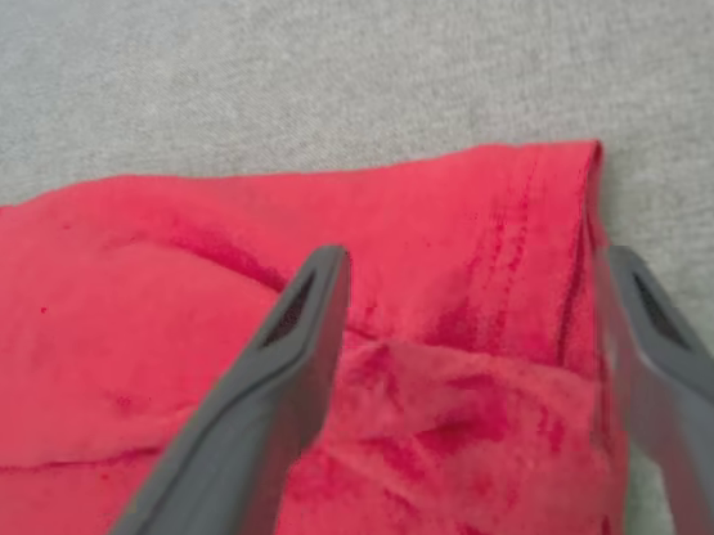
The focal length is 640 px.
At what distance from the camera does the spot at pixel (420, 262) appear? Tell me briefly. The z-distance from the camera to the spot at pixel (420, 262) is 14.4 centimeters.
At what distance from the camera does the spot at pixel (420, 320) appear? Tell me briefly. The z-distance from the camera to the spot at pixel (420, 320) is 13.6 centimeters.
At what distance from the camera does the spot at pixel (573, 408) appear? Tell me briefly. The z-distance from the camera to the spot at pixel (573, 408) is 11.9 centimeters.
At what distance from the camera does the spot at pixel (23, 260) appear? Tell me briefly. The z-distance from the camera to the spot at pixel (23, 260) is 20.5 centimeters.
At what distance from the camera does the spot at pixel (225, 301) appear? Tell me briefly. The z-distance from the camera to the spot at pixel (225, 301) is 16.5 centimeters.
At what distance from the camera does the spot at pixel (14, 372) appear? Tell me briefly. The z-distance from the camera to the spot at pixel (14, 372) is 19.5 centimeters.
